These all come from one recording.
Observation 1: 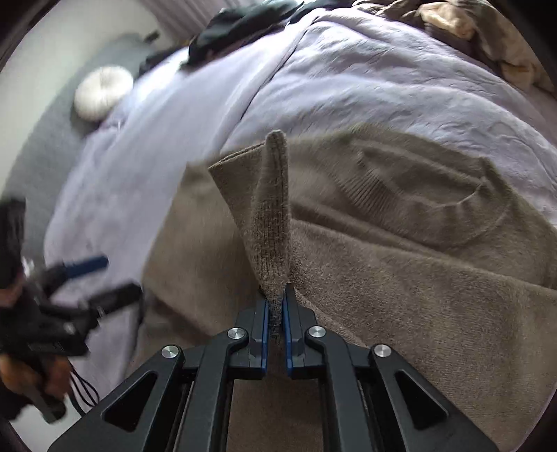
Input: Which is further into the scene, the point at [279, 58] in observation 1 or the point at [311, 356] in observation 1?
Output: point at [279, 58] in observation 1
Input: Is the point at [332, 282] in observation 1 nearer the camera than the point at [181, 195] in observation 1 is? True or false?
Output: true
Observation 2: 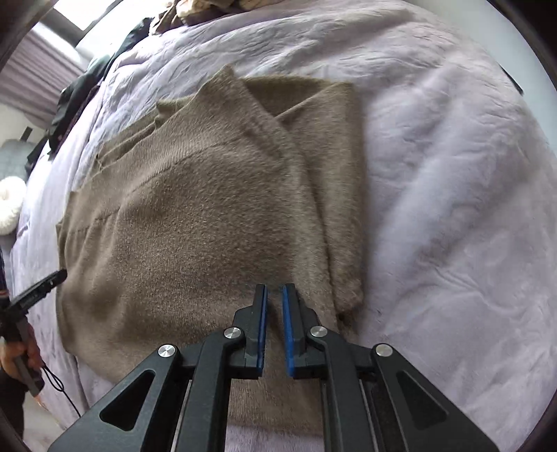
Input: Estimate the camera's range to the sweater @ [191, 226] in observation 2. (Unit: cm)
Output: 13.1
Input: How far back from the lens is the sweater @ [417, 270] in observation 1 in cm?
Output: 9.7
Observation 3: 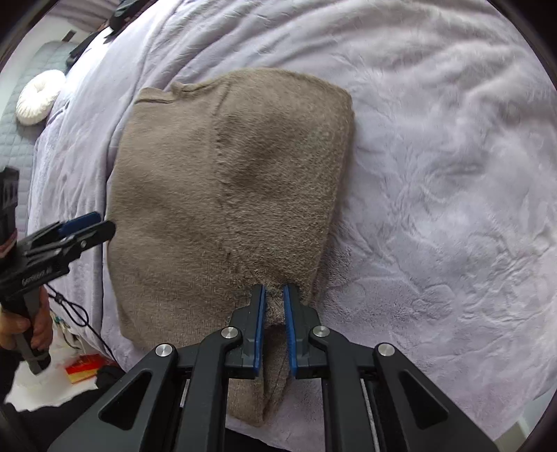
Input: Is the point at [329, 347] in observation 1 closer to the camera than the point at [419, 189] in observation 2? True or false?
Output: true
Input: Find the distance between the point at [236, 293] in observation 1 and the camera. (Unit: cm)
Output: 14.6
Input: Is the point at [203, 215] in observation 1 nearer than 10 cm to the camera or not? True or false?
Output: false
